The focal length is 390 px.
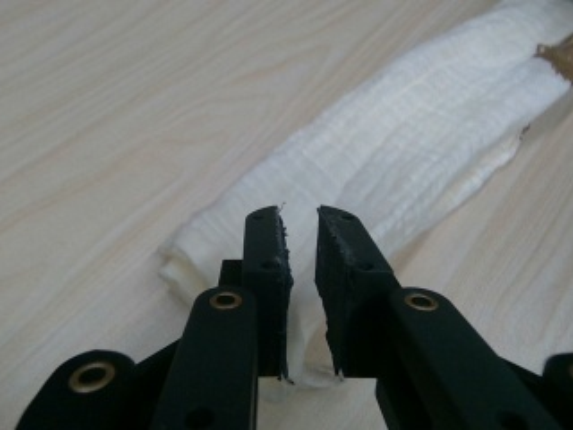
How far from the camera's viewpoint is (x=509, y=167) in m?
0.203

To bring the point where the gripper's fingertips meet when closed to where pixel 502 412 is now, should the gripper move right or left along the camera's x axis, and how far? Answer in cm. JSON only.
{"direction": "right", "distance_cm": 2.4}

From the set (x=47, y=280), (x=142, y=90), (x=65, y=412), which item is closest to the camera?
(x=65, y=412)

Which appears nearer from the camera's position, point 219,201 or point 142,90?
point 219,201

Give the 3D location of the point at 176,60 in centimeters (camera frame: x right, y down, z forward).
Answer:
(-6.7, -9.3, 23.0)

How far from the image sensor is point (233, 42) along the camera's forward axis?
24.2 cm

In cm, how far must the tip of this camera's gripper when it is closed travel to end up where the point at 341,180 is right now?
7.1

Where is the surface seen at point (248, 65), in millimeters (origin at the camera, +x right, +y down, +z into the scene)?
(-23, -89, 231)

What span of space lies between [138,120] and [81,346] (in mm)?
117

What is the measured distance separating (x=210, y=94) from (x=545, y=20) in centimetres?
20.2

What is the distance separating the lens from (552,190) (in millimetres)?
197

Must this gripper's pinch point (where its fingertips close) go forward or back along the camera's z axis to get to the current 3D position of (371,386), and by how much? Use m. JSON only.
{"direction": "forward", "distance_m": 0.032}

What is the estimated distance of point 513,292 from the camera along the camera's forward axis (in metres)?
0.168

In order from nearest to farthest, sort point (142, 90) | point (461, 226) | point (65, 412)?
point (65, 412) → point (461, 226) → point (142, 90)

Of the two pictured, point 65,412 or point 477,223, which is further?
point 477,223

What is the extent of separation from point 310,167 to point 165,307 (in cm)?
8.8

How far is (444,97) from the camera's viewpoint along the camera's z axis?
0.202 meters

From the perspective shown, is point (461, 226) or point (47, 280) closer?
point (47, 280)

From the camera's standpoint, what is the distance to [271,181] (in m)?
0.174

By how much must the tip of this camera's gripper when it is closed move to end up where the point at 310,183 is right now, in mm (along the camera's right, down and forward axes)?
(7, -22, 62)

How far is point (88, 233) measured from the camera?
0.169 meters

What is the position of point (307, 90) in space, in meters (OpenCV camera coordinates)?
(0.011, -0.071, 0.223)

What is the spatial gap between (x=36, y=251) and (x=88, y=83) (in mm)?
106

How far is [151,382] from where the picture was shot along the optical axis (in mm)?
63

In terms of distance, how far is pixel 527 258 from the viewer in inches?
6.96

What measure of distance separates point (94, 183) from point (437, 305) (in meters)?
0.166

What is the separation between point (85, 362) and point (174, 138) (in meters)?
0.156
